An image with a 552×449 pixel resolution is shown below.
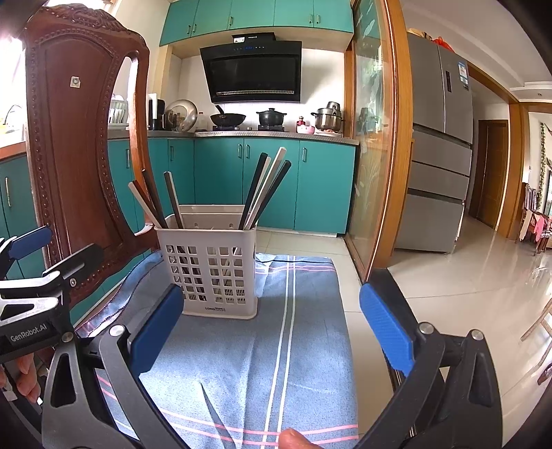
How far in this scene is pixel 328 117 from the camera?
1.696 metres

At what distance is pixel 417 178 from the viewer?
4.230 feet

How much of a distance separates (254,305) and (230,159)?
1445mm

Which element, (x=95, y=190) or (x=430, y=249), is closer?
(x=95, y=190)

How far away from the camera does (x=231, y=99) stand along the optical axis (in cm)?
183.1

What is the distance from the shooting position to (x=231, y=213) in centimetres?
32.9

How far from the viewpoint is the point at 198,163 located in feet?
5.378

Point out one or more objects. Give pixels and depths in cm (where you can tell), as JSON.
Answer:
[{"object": "cloth", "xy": [293, 345], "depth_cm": 26.7}, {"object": "fridge", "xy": [438, 155], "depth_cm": 119.2}, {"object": "tiled floor", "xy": [466, 294]}]

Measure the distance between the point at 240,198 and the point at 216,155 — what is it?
407 millimetres

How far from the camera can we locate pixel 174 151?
1320 mm

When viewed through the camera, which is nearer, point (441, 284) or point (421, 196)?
point (441, 284)

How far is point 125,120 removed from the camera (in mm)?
859

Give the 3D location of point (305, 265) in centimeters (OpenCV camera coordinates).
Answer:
(6.9, 8.9, 45.3)

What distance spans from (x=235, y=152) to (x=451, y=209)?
185.3 centimetres

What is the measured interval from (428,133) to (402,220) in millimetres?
714

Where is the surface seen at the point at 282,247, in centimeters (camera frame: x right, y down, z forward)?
(6.4, 16.5, 153.2)

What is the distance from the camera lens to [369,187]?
1.207 metres

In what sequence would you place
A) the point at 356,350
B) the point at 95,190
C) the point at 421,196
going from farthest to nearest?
the point at 421,196
the point at 356,350
the point at 95,190
